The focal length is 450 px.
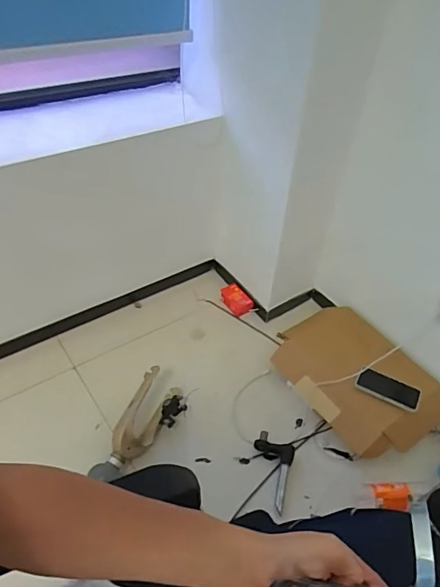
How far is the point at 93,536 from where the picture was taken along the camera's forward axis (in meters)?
0.358

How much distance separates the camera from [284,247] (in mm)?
1409

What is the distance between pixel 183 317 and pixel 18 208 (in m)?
0.593

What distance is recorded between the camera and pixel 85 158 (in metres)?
1.076

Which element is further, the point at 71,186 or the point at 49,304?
the point at 49,304

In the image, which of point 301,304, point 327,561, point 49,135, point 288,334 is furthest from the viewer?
point 301,304

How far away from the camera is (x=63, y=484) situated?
0.382 m

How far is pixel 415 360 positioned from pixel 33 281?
1.044 m

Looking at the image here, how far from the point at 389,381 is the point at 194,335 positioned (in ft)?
1.919

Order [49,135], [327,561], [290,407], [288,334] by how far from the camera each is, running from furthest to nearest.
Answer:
1. [288,334]
2. [290,407]
3. [49,135]
4. [327,561]

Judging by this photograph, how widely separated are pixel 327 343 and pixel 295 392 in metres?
0.176

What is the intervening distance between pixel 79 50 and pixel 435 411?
1226 millimetres

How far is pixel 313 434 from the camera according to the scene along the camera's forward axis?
116.5cm

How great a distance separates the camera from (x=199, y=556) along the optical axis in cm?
35.3

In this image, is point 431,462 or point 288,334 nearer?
point 431,462

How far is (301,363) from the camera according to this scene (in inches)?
50.39

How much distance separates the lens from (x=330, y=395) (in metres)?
1.171

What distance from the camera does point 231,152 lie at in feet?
4.269

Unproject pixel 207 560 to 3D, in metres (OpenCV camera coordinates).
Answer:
(-0.010, 0.213, 0.352)

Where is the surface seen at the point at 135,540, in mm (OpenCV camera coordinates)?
(-68, 197, 357)

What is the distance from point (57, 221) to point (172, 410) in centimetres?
55.8

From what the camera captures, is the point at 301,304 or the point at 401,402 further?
the point at 301,304

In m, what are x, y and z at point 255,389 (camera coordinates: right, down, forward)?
(0.100, 0.271, 1.254)
